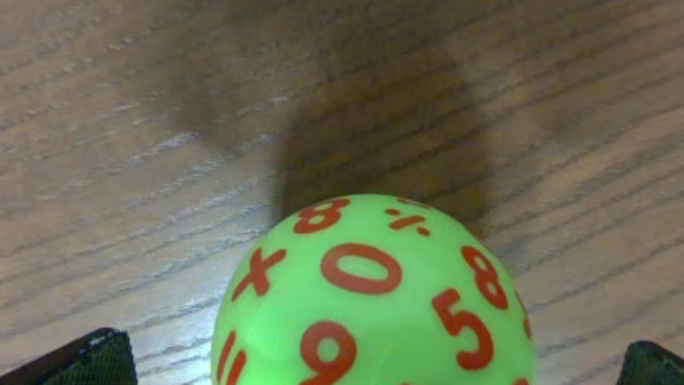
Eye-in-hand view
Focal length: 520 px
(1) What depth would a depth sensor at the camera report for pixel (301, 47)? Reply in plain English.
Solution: Roughly 130 mm from the viewpoint.
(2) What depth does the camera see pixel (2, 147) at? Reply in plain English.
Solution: 142 mm or so.
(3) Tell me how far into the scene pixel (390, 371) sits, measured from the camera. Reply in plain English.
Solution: Roughly 79 mm from the viewpoint.
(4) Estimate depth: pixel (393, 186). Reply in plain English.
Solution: Maybe 137 mm.
